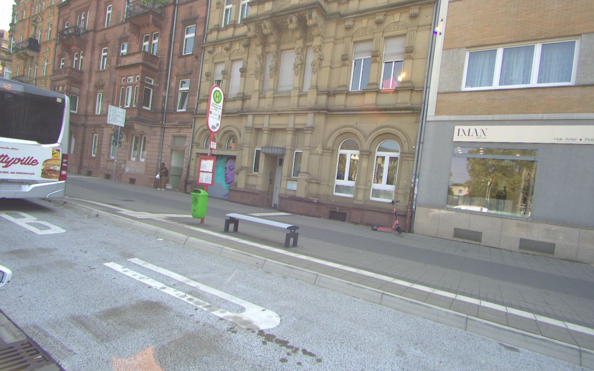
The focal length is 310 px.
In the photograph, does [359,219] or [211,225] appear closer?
[211,225]

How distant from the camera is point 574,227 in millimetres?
9568

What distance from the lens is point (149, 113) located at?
820 inches

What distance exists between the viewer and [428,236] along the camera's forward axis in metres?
11.7

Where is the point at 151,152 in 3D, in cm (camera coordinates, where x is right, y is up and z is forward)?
(-1006, 272, 2096)

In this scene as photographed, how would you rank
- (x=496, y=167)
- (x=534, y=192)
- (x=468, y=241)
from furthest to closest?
(x=496, y=167)
(x=534, y=192)
(x=468, y=241)

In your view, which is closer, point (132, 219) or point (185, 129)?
point (132, 219)

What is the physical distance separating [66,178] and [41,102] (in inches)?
72.3

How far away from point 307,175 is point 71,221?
9208 millimetres

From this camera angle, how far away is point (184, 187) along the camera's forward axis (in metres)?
19.3

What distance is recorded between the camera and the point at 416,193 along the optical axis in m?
12.1

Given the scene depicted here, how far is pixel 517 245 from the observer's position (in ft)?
33.8

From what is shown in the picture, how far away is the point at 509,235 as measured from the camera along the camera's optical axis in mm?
10437

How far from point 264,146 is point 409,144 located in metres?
7.06

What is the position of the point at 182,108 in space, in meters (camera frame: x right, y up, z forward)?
(-8.45, 6.00, 22.19)

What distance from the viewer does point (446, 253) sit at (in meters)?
8.39

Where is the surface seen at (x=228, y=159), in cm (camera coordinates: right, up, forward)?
(-421, 198, 1850)

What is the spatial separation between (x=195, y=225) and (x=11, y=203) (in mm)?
5565

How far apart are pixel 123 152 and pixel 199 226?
61.6 ft

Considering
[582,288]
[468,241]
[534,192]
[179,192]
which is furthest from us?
[179,192]

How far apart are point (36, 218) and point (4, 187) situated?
94 centimetres

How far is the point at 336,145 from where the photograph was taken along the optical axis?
561 inches
